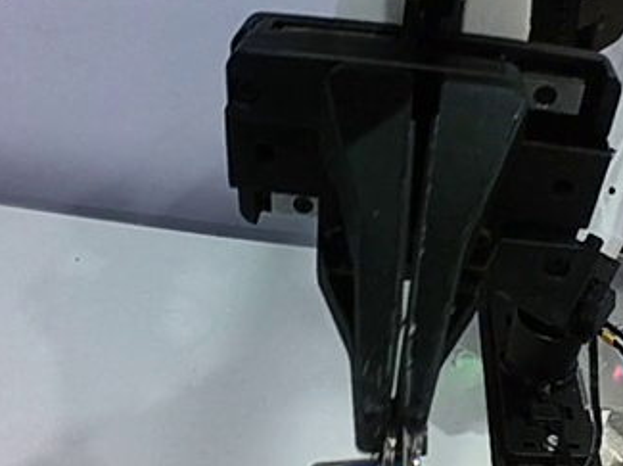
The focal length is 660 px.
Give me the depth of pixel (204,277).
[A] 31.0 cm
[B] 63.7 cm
B
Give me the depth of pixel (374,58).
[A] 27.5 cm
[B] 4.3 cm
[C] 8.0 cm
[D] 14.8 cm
D
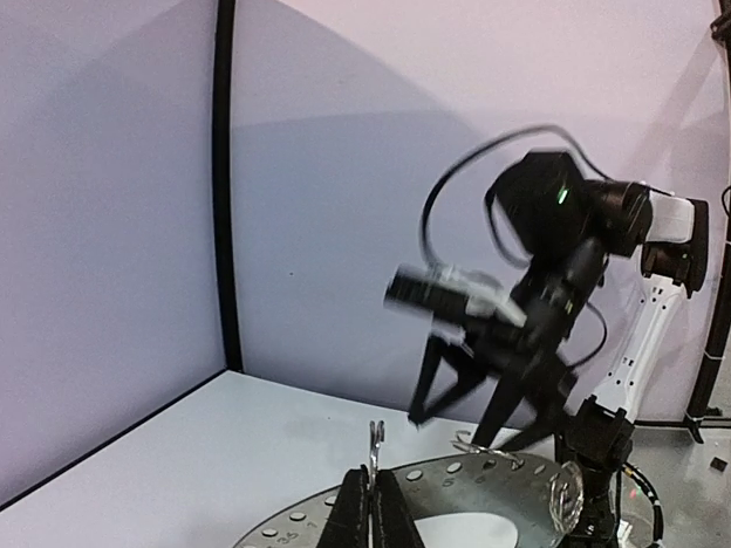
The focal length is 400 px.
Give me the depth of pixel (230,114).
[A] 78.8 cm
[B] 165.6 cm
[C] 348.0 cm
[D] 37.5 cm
A
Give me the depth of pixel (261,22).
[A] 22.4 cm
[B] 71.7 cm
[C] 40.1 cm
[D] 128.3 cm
B
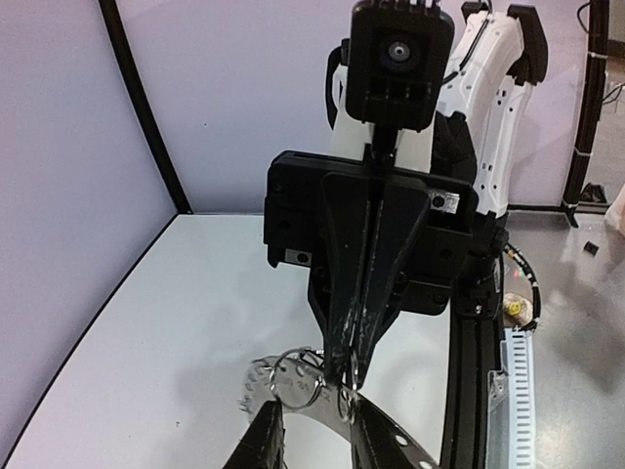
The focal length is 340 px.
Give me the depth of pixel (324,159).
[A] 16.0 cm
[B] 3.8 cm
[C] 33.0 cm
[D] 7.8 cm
A
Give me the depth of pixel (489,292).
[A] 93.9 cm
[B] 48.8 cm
B
